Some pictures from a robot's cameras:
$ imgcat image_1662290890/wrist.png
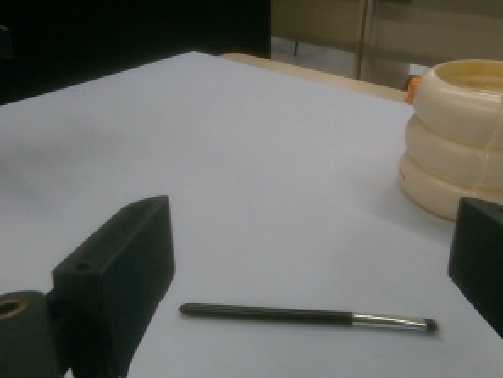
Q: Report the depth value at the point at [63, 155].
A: 15.8 in.
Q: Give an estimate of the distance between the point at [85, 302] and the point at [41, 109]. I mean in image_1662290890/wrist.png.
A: I get 20.5 in.
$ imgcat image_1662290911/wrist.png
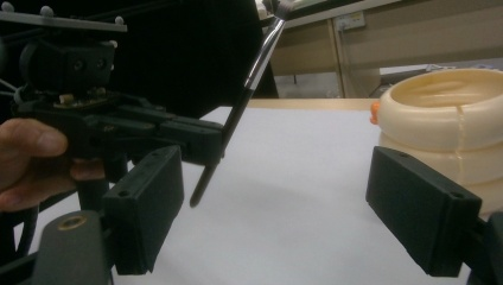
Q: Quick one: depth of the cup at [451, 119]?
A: Depth: 7.0 in.
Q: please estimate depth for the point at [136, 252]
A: Maybe 2.7 in.
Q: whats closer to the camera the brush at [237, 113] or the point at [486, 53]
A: Going with the brush at [237, 113].
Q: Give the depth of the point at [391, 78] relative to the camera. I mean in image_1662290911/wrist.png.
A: Approximately 80.8 in.
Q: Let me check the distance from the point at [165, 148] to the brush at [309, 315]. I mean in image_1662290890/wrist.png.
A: ~9.9 in
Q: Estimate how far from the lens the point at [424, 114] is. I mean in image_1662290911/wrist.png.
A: Roughly 7.5 in.
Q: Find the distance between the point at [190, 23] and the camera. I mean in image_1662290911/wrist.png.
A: I'd estimate 56.2 in.
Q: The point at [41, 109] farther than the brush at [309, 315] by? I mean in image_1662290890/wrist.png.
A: The gap is 11.3 in.
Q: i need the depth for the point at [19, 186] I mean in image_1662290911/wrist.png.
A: Maybe 7.3 in.
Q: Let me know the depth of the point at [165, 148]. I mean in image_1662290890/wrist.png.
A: About 15.8 in.
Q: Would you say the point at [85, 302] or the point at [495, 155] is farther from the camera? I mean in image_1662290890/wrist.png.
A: The point at [495, 155].
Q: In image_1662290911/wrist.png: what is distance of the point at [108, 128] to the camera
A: Roughly 6.1 in.
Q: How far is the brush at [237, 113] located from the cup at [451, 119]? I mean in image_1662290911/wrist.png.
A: My estimate is 5.8 in.
